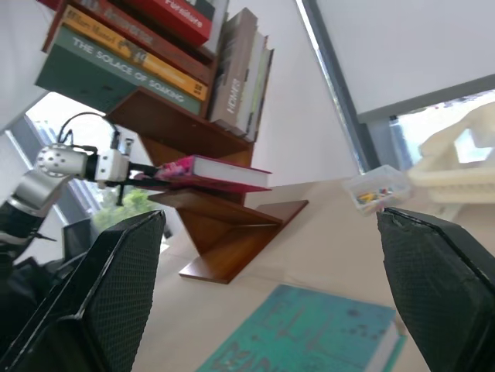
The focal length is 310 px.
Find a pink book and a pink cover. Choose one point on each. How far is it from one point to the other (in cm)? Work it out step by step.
Pink book: at (198, 170), depth ≈ 45.5 cm
Pink cover: at (178, 172), depth ≈ 47.7 cm
Gap in the image plane ≈ 3.5 cm
Depth gap = 47.7 − 45.5 = 2.2 cm
Distance = √(gap in the image plane² + depth gap²) = √(3.5² + 2.2²) = 4.1 cm
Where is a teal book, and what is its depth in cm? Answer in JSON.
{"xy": [303, 329], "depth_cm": 32.6}
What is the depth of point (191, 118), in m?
0.535
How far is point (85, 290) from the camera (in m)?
0.060
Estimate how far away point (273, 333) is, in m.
0.342
